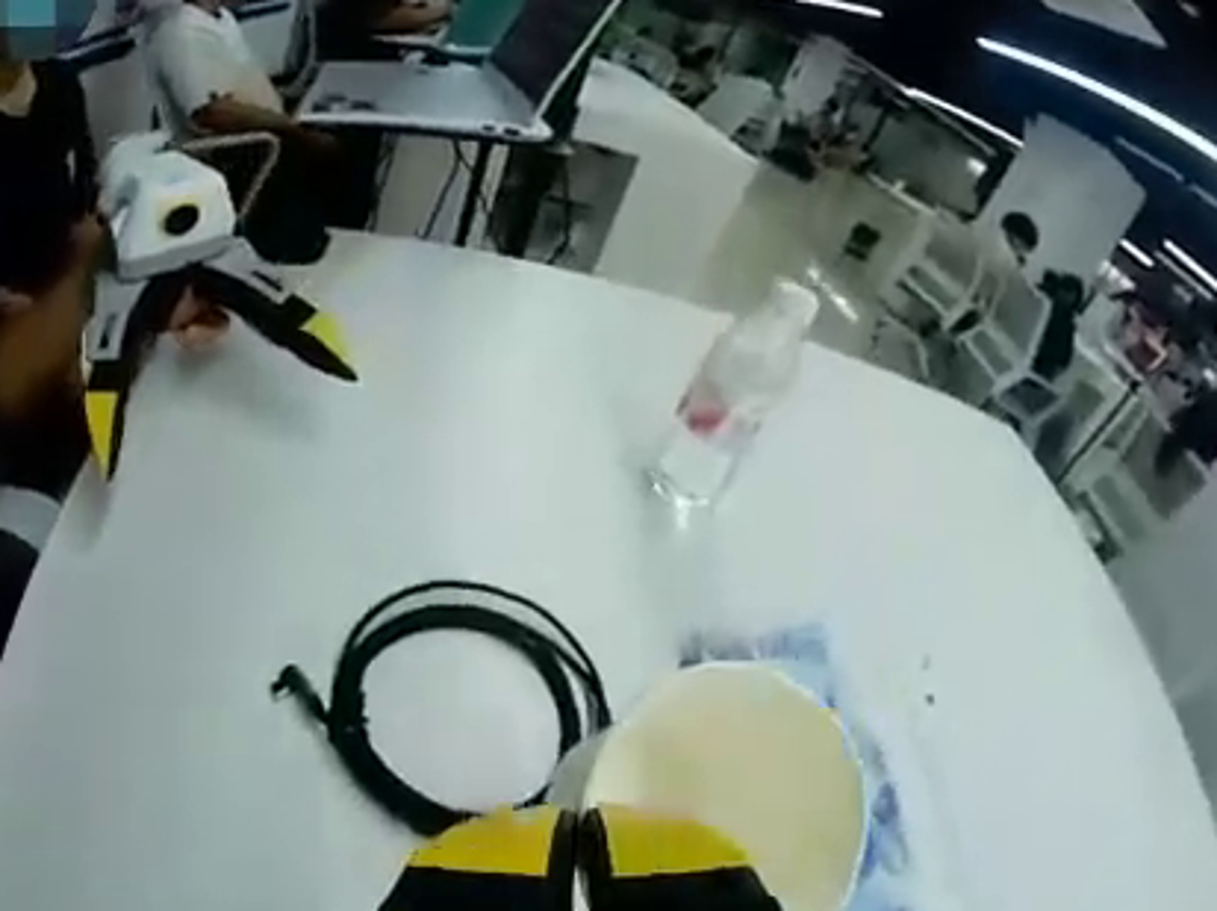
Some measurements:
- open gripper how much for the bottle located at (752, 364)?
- 0.050m
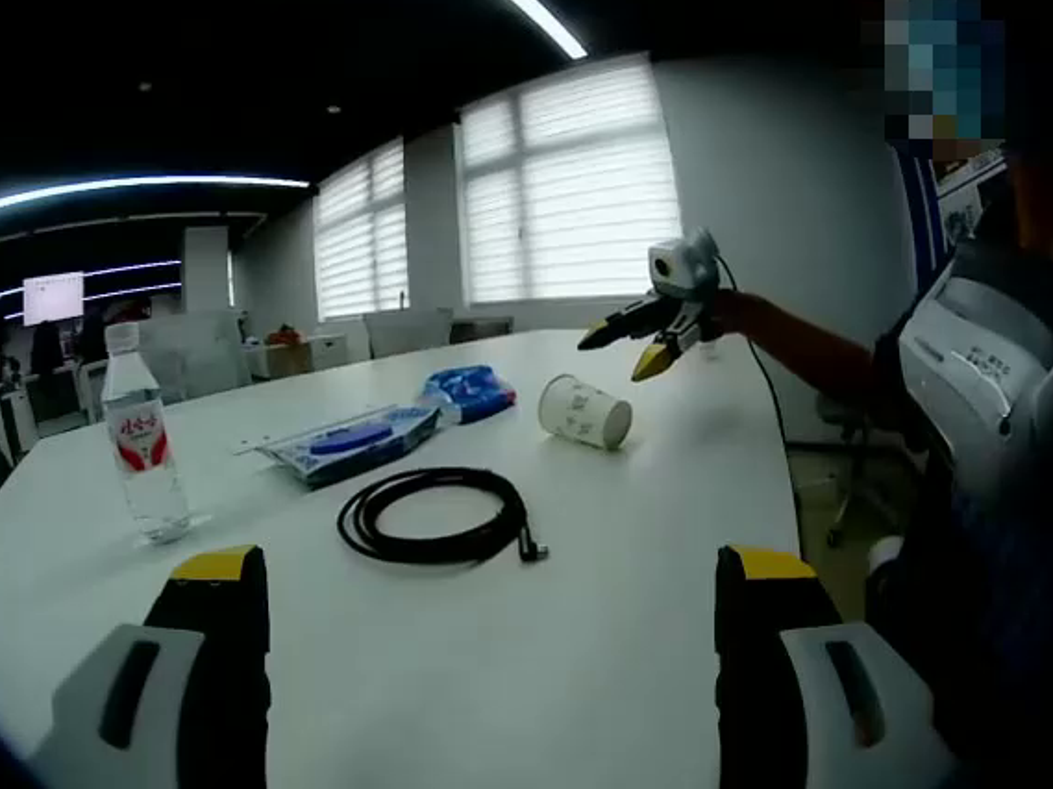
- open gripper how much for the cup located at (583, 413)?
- 0.059m
